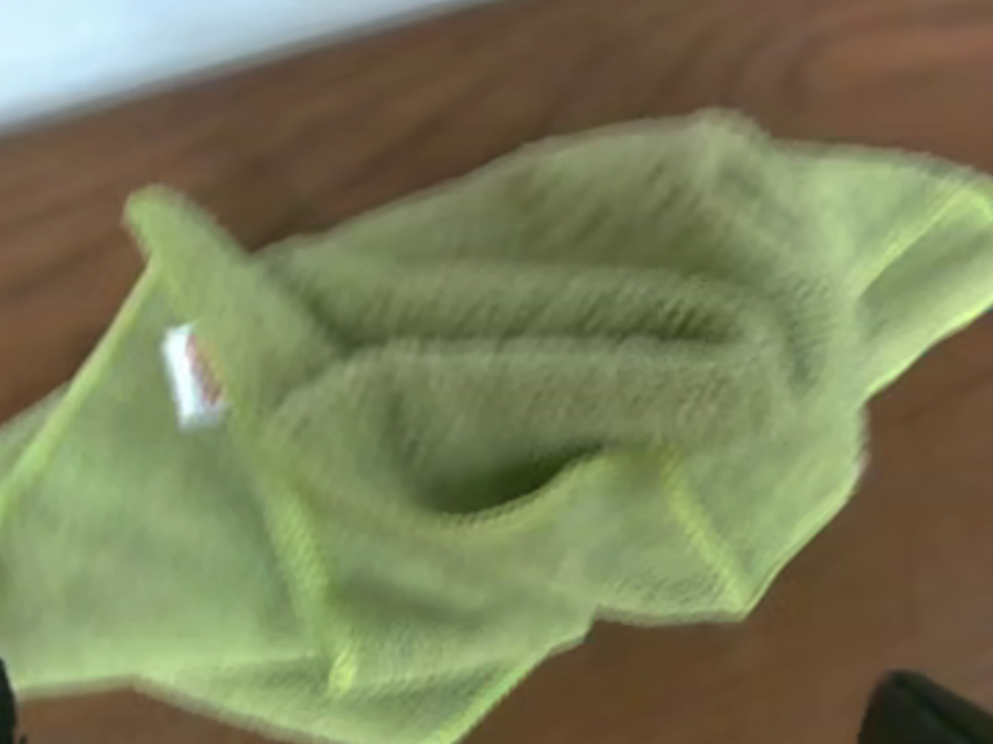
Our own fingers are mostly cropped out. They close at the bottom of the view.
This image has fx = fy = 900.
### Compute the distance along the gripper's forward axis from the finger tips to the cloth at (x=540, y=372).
3.8 in

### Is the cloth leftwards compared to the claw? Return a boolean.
false

